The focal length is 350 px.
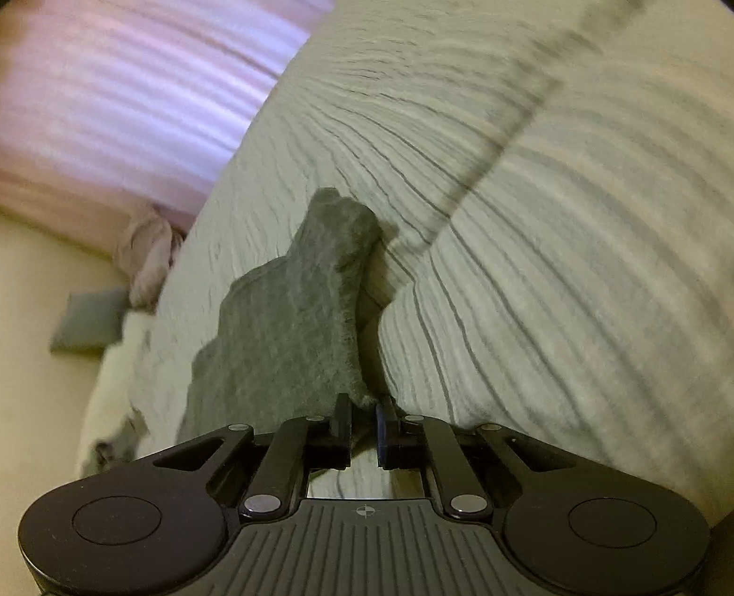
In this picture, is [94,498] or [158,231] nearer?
[94,498]

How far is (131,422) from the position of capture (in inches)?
29.64

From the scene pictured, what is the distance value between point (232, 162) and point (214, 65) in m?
0.779

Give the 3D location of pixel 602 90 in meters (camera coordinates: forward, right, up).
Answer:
(0.134, 0.130, 0.116)

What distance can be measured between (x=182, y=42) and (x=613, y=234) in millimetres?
2023

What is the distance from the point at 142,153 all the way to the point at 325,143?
1736mm

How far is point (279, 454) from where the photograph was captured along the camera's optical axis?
74 millimetres

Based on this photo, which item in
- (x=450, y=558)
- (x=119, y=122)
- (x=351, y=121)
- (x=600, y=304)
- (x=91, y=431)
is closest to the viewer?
(x=450, y=558)

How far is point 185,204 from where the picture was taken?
1828 mm

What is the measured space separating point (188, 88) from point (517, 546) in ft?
6.759

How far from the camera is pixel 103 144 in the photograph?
1414mm

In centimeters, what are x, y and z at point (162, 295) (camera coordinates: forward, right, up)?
(154.0, -102.5, 2.5)

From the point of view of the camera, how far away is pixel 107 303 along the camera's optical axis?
146.8 centimetres

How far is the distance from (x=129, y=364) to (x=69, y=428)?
442 millimetres

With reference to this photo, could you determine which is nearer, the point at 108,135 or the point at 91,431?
the point at 91,431

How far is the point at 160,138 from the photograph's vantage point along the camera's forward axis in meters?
1.544

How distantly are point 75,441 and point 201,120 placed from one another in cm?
172.2

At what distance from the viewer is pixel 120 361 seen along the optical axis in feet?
4.249

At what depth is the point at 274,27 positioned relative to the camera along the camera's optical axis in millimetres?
1347

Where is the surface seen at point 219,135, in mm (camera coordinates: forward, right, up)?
(1666, -807, 909)

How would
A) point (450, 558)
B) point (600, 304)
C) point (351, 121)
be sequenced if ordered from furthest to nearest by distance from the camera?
point (351, 121) > point (600, 304) > point (450, 558)

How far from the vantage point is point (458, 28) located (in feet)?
0.955

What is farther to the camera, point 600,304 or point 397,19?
point 397,19
